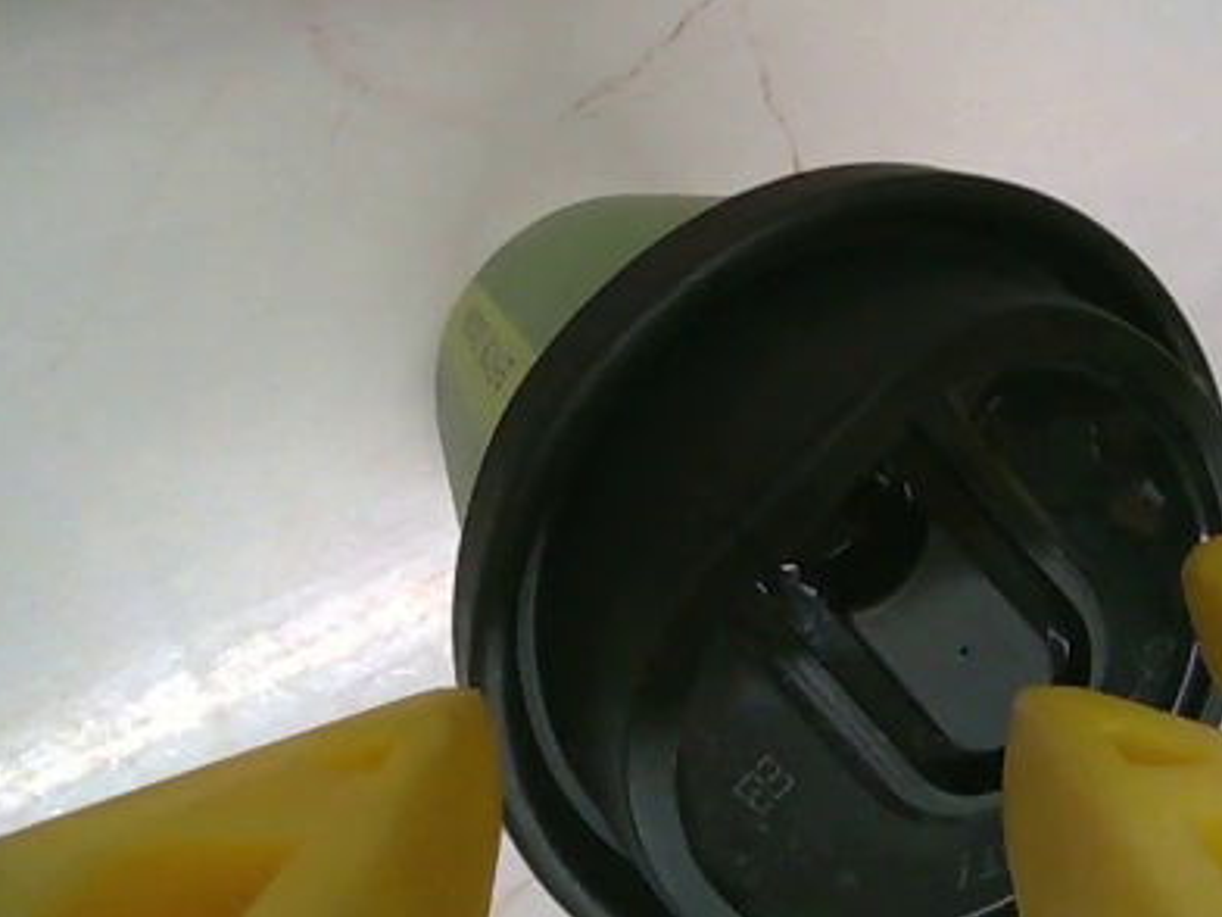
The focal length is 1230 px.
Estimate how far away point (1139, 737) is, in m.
0.08
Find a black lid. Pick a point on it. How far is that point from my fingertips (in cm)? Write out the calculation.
Where the fingertips would meet: at (751, 751), depth: about 9.4 cm
Black lid: at (871, 460), depth: about 10.3 cm
Ahead = object depth - fingertip depth = 10.3 - 9.4 = 0.9 cm
Right of the fingertips: about 1.0 cm
Down from the fingertips: about -2.1 cm
Distance = sqrt(ahead^2 + right^2 + down^2) = sqrt(0.9^2 + 1.0^2 + (-2.1)^2) = 2.5 cm
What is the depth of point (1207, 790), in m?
0.07
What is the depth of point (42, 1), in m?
0.18
